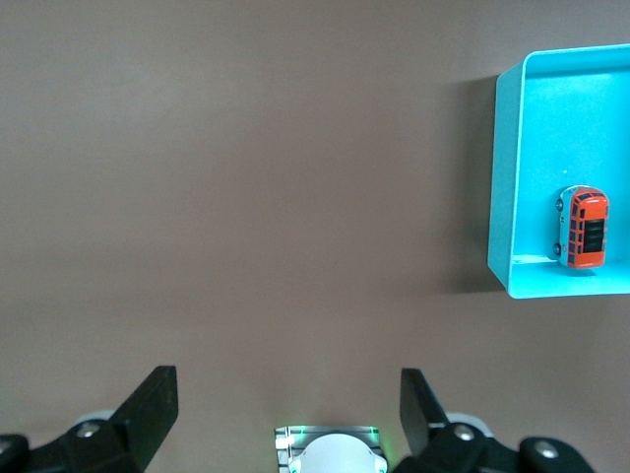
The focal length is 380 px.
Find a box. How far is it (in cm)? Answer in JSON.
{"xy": [505, 177], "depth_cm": 53.0}
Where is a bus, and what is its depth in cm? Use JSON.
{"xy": [585, 227], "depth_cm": 55.5}
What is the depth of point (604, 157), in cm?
58.0
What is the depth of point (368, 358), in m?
0.678
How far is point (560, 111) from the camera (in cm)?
56.5
